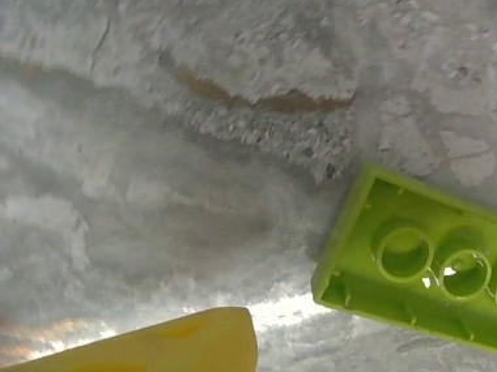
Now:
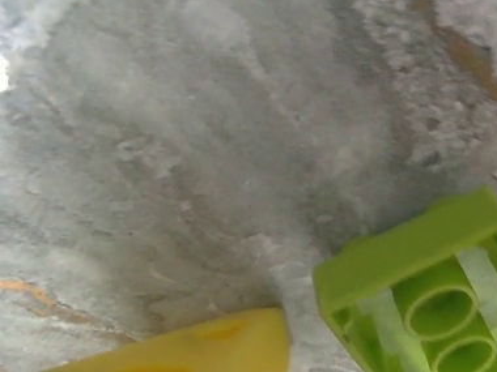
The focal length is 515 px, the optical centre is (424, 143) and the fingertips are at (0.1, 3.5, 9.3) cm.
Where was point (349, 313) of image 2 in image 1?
[345, 293]
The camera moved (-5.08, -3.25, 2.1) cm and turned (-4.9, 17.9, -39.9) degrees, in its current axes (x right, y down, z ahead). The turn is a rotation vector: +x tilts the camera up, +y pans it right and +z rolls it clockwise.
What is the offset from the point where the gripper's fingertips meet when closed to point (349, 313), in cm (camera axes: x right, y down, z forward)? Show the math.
Same point in image 1: (345, 293)
Lens distortion: small
Corrected for the turn = (345, 293) rotated by (4.9, -17.9, 39.9) degrees = (106, 113)
Disparity in x = 106 - 349 = -243 px
Pixels from centre = 106 - 424 = -318 px
Depth = (focal length * move right - pixels from centre * move ahead) / disparity = (515 * (-5.08) - (-318) * 2.1) / (-243) = (-2616.2 - (-667.8)) / (-243) = -1948.4 / (-243) = 8.0 cm
Right of the camera = (x - centre x) * depth / focal length = (349 - 424) * 8.0 / 515 = -1.2 cm
Down from the camera = (y - centre y) * depth / focal length = (313 - 143) * 8.0 / 515 = 2.6 cm
Offset = (right, down, depth) - fingertips = (-1.2, 2.6, 8.0) - (0.1, 3.5, 9.3) = (-1.3, -0.9, -1.3) cm
Between the fingers? maybe
